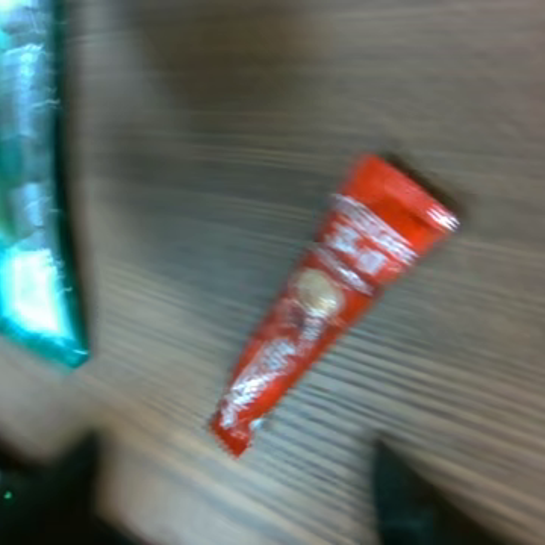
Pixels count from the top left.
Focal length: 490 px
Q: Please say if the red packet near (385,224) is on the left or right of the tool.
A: Right.
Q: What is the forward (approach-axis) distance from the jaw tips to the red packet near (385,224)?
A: About 77 mm.
